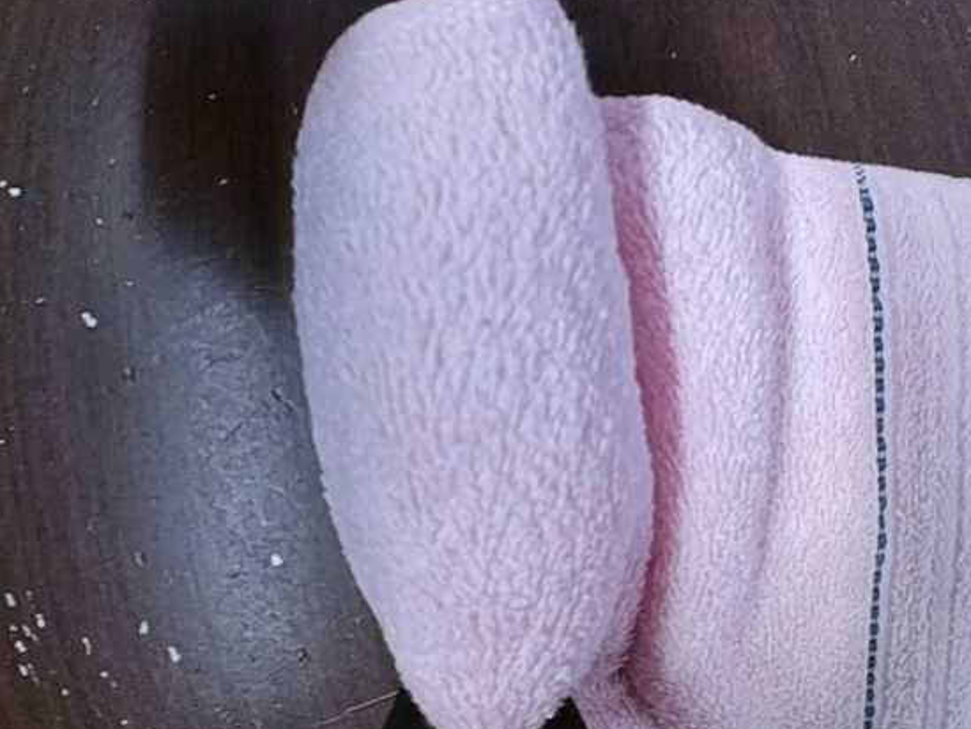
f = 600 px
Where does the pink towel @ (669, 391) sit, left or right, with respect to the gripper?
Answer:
right
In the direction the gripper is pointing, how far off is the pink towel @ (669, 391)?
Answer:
19 millimeters
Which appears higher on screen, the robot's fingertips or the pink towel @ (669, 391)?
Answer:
the pink towel @ (669, 391)
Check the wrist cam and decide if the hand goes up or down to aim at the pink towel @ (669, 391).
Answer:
up
